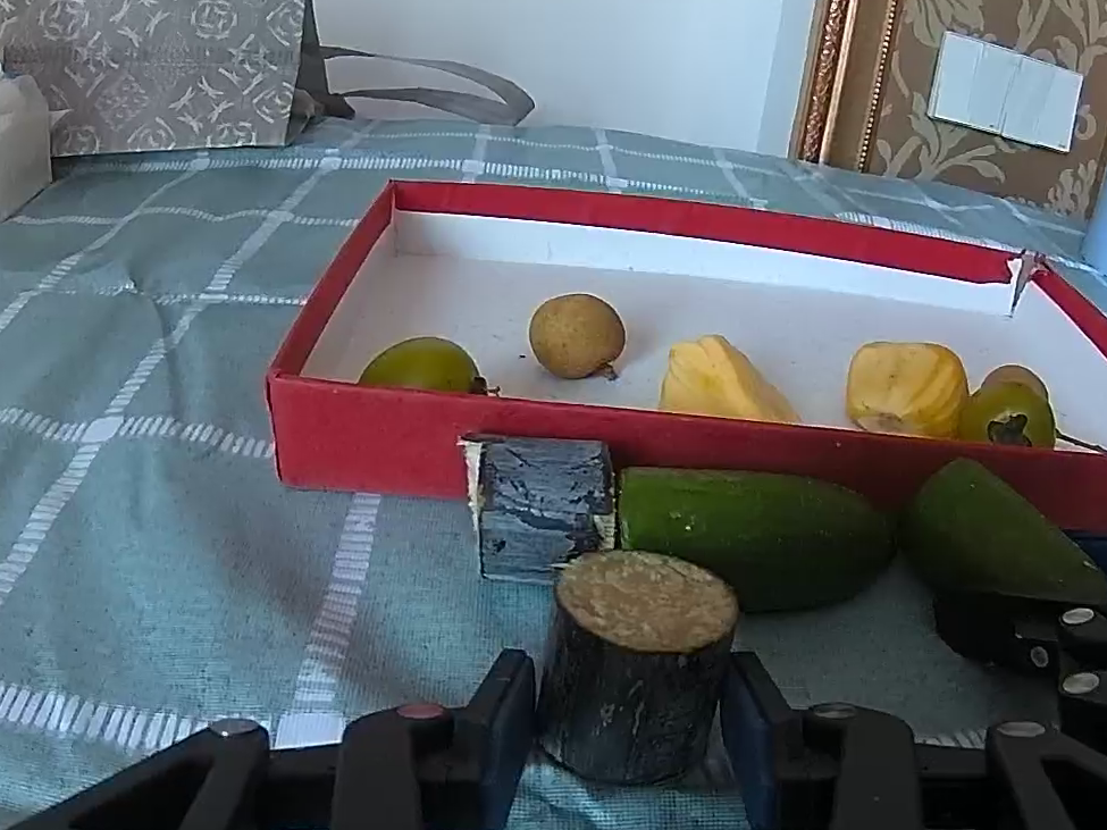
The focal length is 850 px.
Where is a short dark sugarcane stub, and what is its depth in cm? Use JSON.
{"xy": [638, 682], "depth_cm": 13.4}
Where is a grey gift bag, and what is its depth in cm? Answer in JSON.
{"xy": [159, 60], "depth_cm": 44.4}
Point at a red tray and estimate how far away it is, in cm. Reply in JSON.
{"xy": [749, 444], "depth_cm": 21.2}
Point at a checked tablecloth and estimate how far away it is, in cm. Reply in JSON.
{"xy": [10, 509], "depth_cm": 18.8}
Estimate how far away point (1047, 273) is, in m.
0.379
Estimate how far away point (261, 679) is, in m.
0.160
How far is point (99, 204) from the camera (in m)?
0.394
